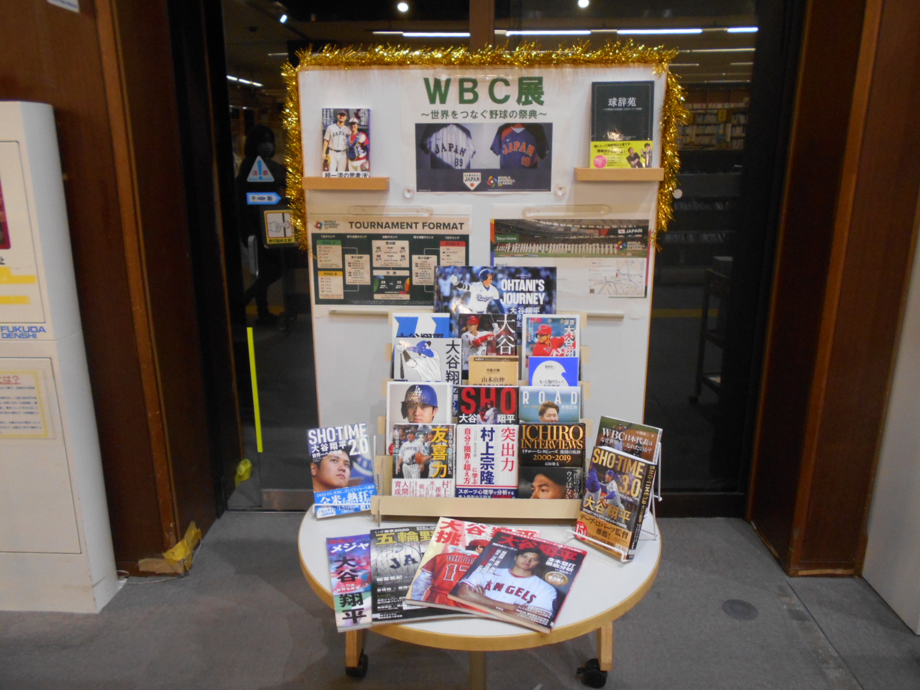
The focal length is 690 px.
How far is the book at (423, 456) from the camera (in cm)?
142.9
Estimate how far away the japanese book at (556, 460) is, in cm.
143.3
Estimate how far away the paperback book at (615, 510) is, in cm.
139.6
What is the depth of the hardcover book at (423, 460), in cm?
142.9
